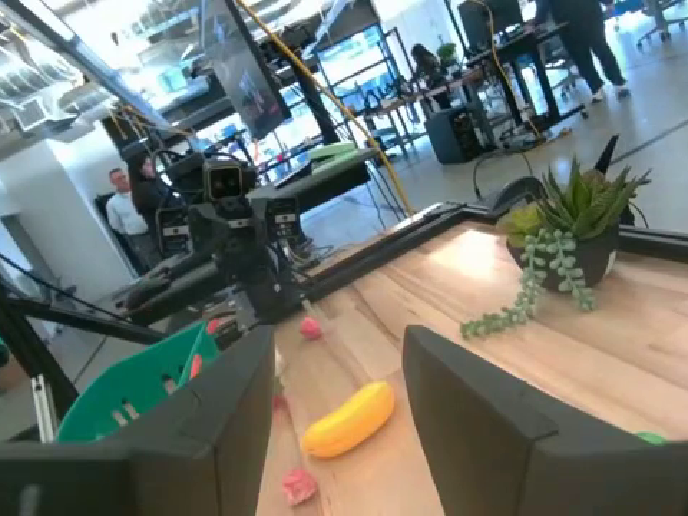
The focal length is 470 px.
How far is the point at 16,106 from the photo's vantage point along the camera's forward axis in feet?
12.810

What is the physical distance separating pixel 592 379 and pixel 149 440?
37.9 cm

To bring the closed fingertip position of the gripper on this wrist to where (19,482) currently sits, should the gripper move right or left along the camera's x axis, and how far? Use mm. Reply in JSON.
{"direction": "left", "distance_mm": 25}

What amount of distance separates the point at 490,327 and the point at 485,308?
0.050m

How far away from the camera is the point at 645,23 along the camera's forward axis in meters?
4.990

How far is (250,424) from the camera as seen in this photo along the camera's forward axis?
75 millimetres

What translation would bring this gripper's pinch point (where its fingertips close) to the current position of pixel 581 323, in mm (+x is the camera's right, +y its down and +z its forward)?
(209, 39, 320)

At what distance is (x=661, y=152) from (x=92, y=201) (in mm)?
4963

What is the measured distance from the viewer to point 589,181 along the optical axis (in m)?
0.445

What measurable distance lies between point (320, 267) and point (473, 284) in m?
0.383

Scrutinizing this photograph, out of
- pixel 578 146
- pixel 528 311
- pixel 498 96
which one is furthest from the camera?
pixel 498 96

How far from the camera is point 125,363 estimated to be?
61.1 centimetres

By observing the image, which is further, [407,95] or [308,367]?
[407,95]

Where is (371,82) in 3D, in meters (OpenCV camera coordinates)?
(0.269, -1.755, 4.685)

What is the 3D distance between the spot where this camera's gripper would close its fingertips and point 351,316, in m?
0.551

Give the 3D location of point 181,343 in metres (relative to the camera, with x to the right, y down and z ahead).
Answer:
(-0.219, 0.114, 0.604)

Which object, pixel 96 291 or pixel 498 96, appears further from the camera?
pixel 96 291

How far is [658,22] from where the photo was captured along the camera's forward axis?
4.987 m

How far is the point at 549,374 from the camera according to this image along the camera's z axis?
38.6cm

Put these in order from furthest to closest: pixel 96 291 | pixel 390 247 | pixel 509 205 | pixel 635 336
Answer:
1. pixel 96 291
2. pixel 390 247
3. pixel 509 205
4. pixel 635 336

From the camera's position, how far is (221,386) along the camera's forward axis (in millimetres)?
72

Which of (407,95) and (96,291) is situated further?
(96,291)

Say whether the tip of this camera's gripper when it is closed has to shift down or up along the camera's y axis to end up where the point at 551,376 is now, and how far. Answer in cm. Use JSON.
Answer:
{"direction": "down", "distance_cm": 7.5}

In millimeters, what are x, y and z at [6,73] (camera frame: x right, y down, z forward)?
(-2773, -1518, 3552)

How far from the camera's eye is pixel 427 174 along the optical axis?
4.584m

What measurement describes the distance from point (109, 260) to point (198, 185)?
4813 millimetres

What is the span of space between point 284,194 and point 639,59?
18.541ft
